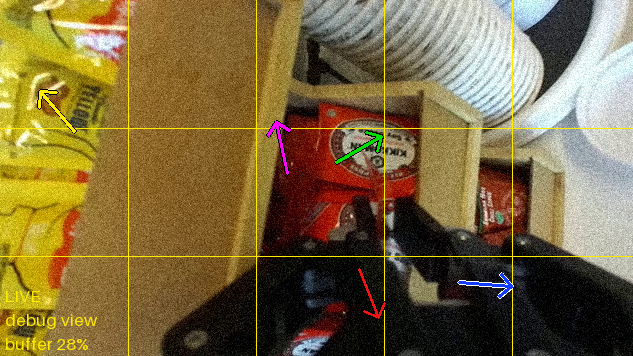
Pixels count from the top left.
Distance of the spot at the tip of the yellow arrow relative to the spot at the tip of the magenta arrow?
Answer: 73 mm
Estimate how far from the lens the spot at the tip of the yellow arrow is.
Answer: 112 mm
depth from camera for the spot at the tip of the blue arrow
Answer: 93 mm
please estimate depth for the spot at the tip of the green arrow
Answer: 201 mm
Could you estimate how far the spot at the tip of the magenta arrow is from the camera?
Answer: 121 mm
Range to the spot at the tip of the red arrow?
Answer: 80 mm
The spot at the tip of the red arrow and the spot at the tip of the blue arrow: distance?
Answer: 39 mm
